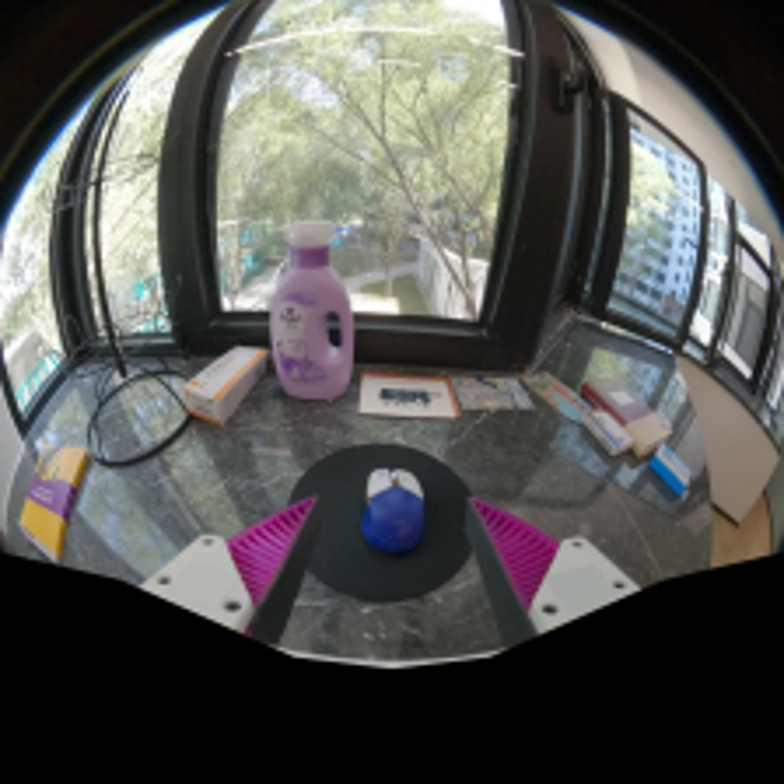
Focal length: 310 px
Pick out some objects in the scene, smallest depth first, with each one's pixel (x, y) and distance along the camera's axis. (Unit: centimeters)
1. round black mouse pad: [341, 558], 27.8 cm
2. blue and white mouse: [393, 519], 27.9 cm
3. white and orange box: [215, 393], 39.5 cm
4. purple detergent bottle: [306, 362], 44.8 cm

